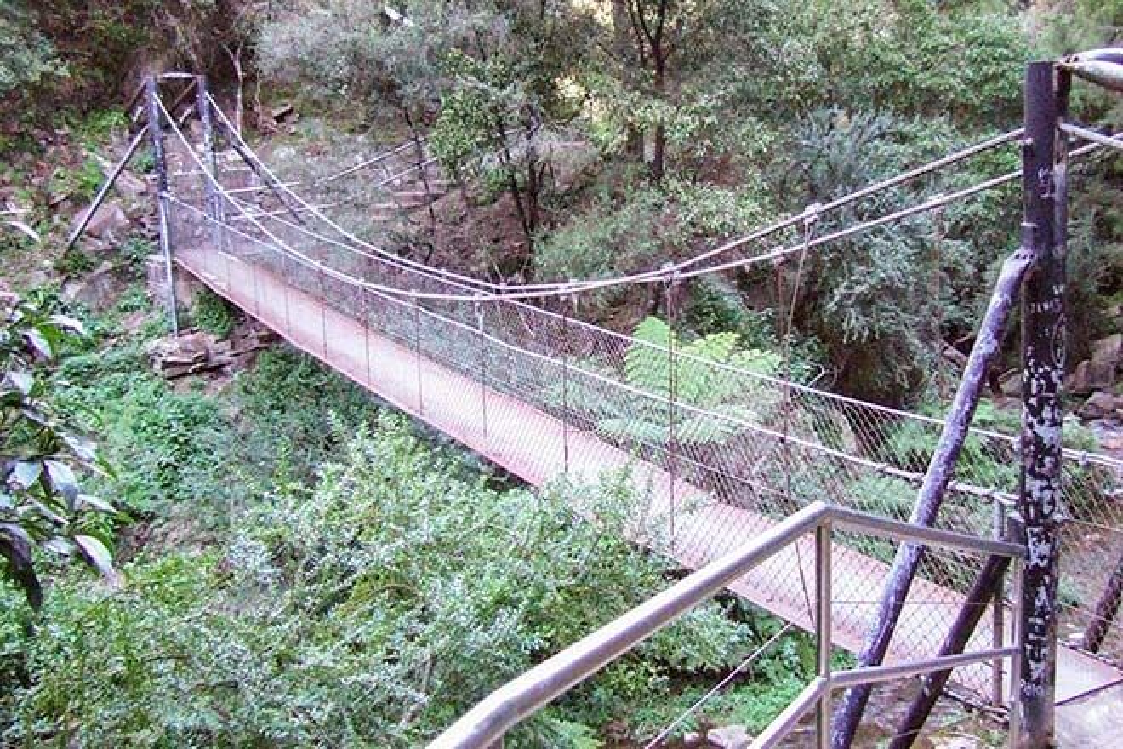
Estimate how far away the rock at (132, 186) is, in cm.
854.7
